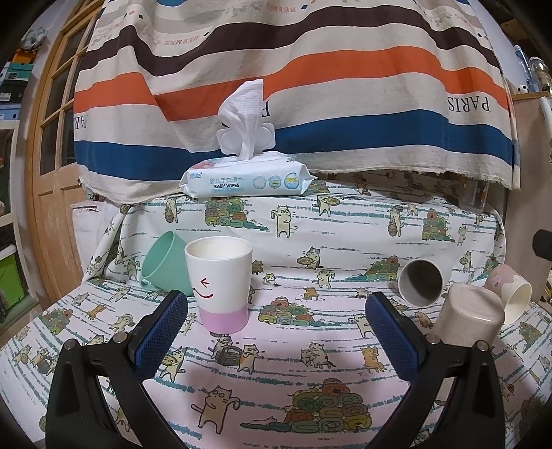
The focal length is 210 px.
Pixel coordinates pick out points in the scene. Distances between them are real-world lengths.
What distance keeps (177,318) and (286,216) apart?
0.256m

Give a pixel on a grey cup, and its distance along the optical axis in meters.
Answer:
(419, 283), 0.318 meters

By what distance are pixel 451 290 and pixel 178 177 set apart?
443mm

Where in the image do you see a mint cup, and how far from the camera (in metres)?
(162, 263), 0.267 metres

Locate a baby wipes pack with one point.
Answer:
[247, 180]

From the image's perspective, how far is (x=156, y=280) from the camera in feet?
0.911

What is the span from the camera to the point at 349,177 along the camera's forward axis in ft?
1.541

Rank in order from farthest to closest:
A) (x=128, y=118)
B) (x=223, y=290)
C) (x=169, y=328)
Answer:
(x=128, y=118) > (x=223, y=290) > (x=169, y=328)

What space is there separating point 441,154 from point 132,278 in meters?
0.630

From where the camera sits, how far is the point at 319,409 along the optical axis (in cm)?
13.3

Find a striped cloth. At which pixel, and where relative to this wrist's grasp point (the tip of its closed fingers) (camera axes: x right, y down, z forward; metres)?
[293, 86], offset (0.036, -0.302, 0.199)

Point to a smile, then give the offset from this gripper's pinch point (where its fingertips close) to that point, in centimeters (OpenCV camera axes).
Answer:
[204,296], offset (-7.6, 3.7, 8.3)

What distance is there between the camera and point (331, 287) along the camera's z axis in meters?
0.347

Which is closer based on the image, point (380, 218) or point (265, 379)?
point (265, 379)

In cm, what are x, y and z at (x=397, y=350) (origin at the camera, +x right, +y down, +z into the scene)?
(5.2, 5.0, 6.7)

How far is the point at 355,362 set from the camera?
0.614ft

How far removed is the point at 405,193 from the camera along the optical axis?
411mm

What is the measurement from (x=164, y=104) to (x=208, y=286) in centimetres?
34.4

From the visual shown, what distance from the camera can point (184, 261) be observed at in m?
0.285

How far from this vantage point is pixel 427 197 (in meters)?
0.403

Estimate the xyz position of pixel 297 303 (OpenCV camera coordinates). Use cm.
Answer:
(3.5, 10.9, 30.3)

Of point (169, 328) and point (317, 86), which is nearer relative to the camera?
point (169, 328)
